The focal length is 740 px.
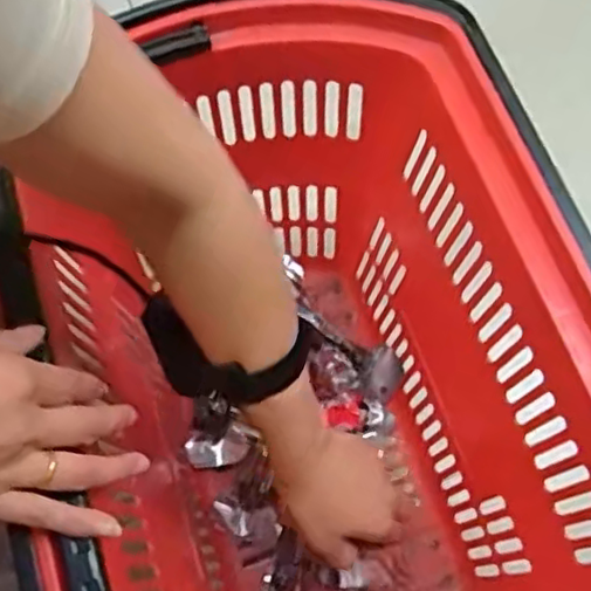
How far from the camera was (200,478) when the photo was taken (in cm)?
66.0

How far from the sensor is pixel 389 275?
63.4 cm

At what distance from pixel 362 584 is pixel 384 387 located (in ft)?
0.558

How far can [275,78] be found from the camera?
1.689ft

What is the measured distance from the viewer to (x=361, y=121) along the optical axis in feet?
1.808

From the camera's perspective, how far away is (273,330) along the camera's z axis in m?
0.411

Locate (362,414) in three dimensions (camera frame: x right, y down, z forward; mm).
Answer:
(60, 105, 661)

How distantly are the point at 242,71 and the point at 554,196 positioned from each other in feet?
0.734

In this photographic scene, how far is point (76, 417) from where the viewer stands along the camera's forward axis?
1.203 ft

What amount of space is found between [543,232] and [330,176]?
0.734ft

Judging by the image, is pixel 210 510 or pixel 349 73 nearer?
pixel 349 73

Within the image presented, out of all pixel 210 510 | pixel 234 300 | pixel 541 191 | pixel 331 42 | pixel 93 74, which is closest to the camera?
pixel 93 74

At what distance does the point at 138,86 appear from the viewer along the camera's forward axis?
31.4 centimetres

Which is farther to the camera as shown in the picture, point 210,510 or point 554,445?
point 210,510

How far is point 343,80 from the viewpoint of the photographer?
0.517 metres

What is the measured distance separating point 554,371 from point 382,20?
24.7 cm

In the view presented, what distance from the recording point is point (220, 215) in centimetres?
35.6

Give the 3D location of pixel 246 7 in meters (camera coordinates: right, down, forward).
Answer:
(-0.032, -0.188, 0.481)

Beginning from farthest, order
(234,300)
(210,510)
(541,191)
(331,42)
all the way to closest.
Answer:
(210,510) → (331,42) → (541,191) → (234,300)

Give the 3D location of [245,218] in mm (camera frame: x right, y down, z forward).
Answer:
(-24, -38, 365)

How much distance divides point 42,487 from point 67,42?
0.206 metres

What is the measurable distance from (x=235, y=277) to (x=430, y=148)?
201 mm
